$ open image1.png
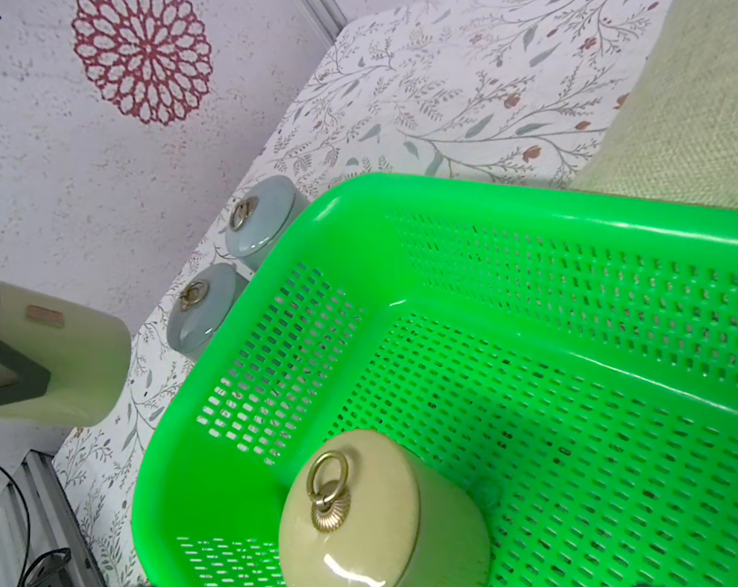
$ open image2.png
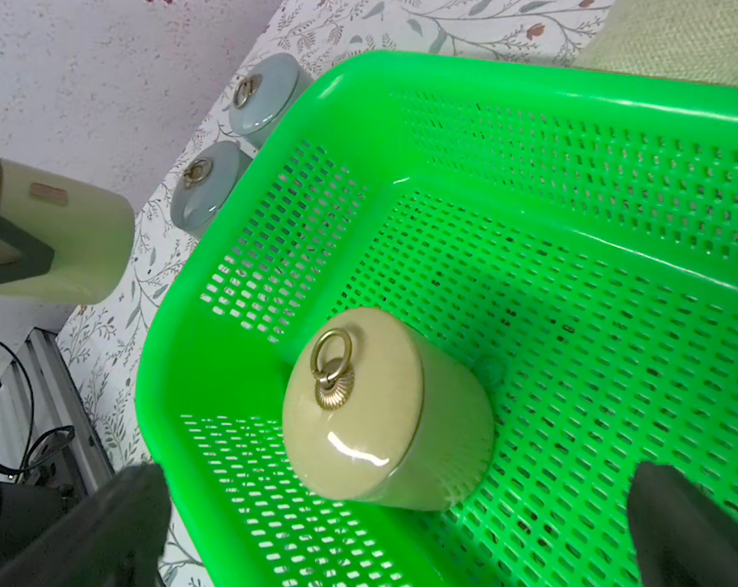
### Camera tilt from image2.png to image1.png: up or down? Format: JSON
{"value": "up"}

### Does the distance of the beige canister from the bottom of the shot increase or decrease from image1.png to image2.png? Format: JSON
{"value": "increase"}

